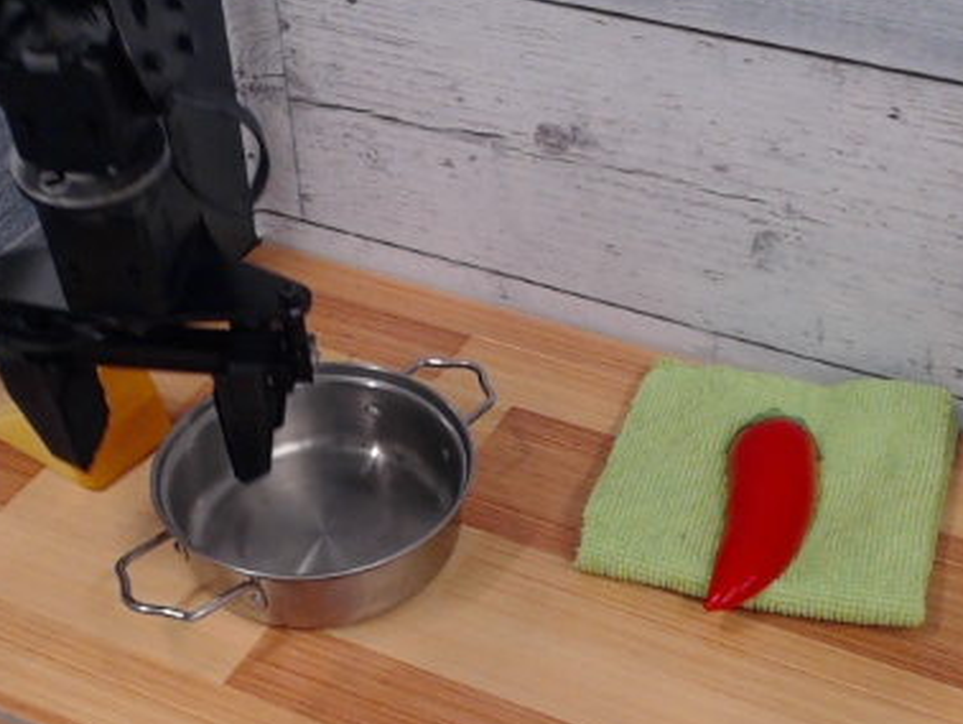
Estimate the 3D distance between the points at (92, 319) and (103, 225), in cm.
3.4
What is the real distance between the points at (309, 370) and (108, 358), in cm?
5.9
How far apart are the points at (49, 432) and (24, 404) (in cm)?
1.3
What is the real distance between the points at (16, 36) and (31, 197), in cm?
3.8
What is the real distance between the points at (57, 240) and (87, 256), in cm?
0.8
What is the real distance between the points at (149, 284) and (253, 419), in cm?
5.2
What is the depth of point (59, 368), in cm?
45.3
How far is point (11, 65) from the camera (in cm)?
36.3
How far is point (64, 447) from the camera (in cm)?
46.9
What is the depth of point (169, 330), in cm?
44.5
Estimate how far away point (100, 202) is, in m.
0.384
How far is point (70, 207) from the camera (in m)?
0.384
